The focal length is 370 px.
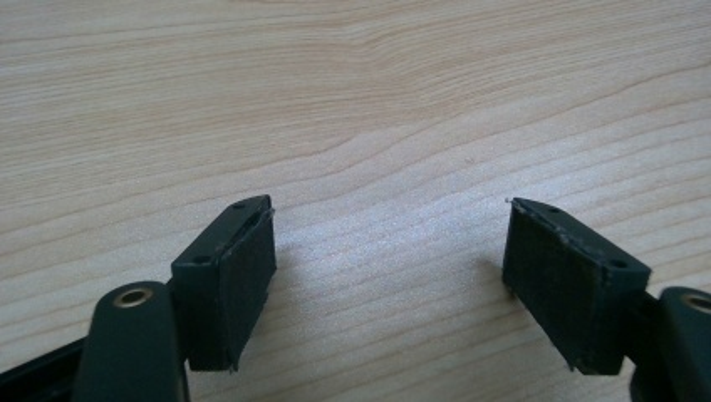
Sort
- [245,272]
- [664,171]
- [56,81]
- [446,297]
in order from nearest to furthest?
[245,272]
[446,297]
[664,171]
[56,81]

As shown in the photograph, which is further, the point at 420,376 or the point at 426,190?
the point at 426,190

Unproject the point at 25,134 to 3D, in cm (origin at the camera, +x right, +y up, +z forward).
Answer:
(-11.8, 2.4, 13.0)

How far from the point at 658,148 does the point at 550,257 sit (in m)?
0.095

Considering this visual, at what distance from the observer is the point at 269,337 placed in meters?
0.096

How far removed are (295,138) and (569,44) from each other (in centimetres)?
12.5

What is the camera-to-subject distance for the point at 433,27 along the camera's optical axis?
6.34 inches

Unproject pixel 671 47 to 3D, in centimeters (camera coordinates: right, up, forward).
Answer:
(13.5, 6.6, 15.5)

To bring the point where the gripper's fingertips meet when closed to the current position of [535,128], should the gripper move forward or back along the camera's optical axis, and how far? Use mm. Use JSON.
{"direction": "forward", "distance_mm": 19}

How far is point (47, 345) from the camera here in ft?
0.312

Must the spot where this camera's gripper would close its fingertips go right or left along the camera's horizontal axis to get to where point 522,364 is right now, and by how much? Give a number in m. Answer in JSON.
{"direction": "right", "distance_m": 0.033}

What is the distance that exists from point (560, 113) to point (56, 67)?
0.657 feet

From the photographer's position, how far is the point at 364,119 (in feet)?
0.439

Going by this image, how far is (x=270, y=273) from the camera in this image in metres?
0.097

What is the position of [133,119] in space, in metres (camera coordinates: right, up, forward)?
(-0.082, 0.030, 0.133)

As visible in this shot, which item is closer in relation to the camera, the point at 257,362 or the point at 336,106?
the point at 257,362

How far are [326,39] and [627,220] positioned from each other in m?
0.131

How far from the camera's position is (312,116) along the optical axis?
0.441 feet

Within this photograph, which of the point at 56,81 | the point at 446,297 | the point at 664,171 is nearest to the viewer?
the point at 446,297

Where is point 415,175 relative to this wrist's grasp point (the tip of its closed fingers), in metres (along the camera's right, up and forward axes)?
(0.010, 0.016, 0.008)

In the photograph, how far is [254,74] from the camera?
0.145 metres

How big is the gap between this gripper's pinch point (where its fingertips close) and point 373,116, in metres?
0.044

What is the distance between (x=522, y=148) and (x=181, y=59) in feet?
0.454

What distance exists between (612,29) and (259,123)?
0.160 meters

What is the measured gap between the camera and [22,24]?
0.160m

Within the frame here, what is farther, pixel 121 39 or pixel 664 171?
pixel 121 39

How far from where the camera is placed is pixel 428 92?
5.54 inches
